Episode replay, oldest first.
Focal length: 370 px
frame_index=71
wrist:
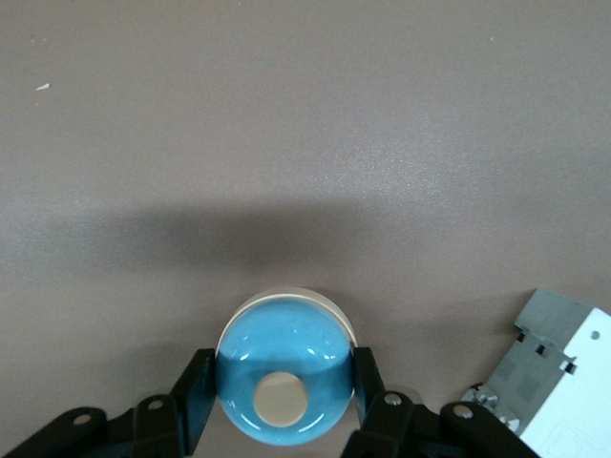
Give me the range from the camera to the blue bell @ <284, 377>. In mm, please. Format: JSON {"answer_mm": 129}
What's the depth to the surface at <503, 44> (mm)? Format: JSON {"answer_mm": 161}
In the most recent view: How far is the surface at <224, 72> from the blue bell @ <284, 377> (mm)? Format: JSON {"answer_mm": 131}
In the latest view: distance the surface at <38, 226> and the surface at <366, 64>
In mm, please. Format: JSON {"answer_mm": 168}
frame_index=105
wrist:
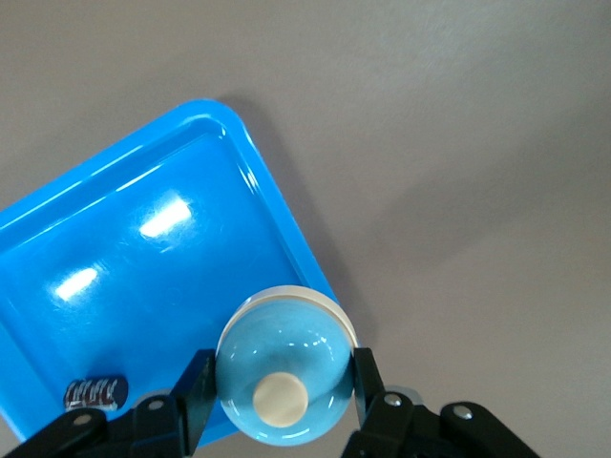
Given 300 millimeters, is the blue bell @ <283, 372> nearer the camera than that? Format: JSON {"answer": true}
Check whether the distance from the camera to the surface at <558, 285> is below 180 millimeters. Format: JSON {"answer": false}
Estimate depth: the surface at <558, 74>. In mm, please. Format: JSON {"answer_mm": 284}
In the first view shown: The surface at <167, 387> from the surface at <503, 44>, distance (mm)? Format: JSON {"answer_mm": 219}
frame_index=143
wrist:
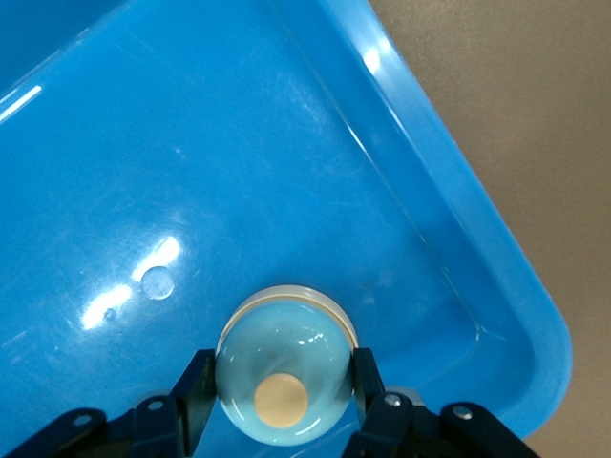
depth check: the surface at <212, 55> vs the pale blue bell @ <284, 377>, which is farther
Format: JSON {"answer": "surface at <212, 55>"}
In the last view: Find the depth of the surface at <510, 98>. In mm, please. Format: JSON {"answer_mm": 162}
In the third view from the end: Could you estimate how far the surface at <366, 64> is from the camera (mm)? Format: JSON {"answer_mm": 163}
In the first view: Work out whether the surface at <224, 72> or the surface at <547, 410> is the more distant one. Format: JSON {"answer": "surface at <224, 72>"}
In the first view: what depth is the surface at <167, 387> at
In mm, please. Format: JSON {"answer_mm": 174}
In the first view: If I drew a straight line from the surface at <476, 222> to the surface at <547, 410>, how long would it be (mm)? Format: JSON {"answer_mm": 78}
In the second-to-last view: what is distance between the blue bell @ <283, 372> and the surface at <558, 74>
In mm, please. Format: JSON {"answer_mm": 307}
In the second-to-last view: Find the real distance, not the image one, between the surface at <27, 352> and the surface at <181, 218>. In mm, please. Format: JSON {"answer_mm": 201}
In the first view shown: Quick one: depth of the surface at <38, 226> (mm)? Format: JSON {"answer_mm": 171}
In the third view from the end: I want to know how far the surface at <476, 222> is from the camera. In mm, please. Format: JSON {"answer_mm": 166}
